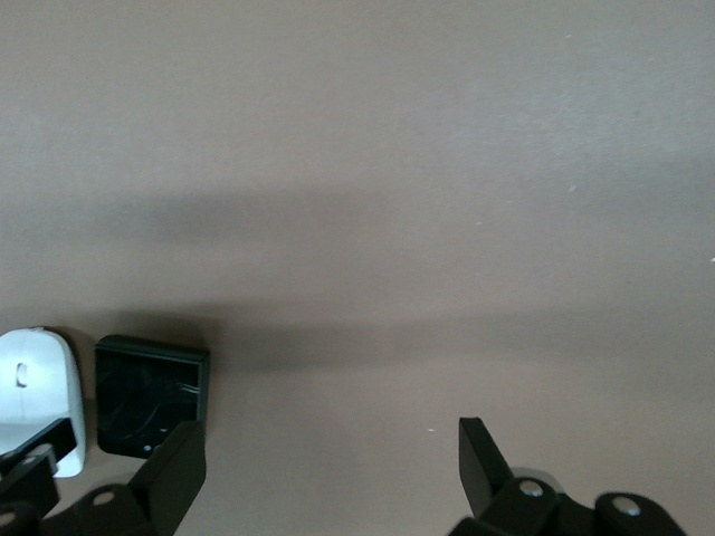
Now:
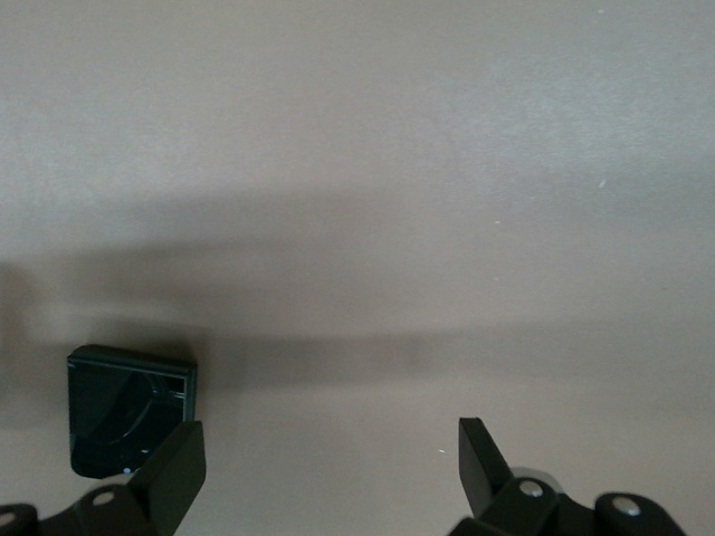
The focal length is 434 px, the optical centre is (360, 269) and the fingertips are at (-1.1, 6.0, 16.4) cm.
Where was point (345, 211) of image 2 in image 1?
[341, 213]
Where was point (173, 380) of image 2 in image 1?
[189, 366]
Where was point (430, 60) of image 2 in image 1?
[417, 80]
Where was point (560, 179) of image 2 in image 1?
[534, 184]
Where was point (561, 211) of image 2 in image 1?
[536, 213]
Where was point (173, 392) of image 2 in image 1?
[189, 378]
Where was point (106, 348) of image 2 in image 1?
[128, 338]
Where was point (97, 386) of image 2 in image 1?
[121, 372]
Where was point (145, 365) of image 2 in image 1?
[162, 352]
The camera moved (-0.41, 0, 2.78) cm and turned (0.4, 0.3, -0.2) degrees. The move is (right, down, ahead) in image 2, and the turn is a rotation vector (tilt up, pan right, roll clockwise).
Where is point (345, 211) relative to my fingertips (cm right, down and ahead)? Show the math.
Same point in image 1: (341, 213)
Lens distortion: small
With the camera's turn undone = (341, 213) rotated by (-0.4, -0.3, 0.2) degrees = (339, 216)
Disparity in x = 339 - 345 = -6 px, too small to triangulate
Estimated depth ~ 23.6 cm
Right of the camera = (x - centre x) * depth / focal length = (345 - 360) * 23.6 / 434 = -0.8 cm
Down from the camera = (y - centre y) * depth / focal length = (211 - 269) * 23.6 / 434 = -3.2 cm
Offset = (right, down, depth) - fingertips = (-0.8, -3.2, 23.6) - (-1.1, 6.0, 16.4) = (0.3, -9.2, 7.2) cm
Between the fingers? no
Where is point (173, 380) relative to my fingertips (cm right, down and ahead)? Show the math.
Same point in image 1: (189, 366)
Lens distortion: small
With the camera's turn undone = (189, 366) rotated by (-0.4, -0.3, 0.2) degrees = (186, 369)
Disparity in x = 186 - 173 = 13 px
Pixels from centre = 186 - 360 = -174 px
Depth = (focal length * move right - pixels from centre * move ahead) / disparity = (434 * (-0.41) - (-174) * 2.78) / 13 = (-177.94 - (-483.72)) / 13 = 305.78 / 13 = 23.5 cm
Right of the camera = (x - centre x) * depth / focal length = (173 - 360) * 23.5 / 434 = -10.1 cm
Down from the camera = (y - centre y) * depth / focal length = (380 - 269) * 23.5 / 434 = 6.0 cm
Offset = (right, down, depth) - fingertips = (-10.1, 6.0, 23.5) - (-1.1, 6.0, 16.4) = (-9.0, 0.0, 7.1) cm
Between the fingers? no
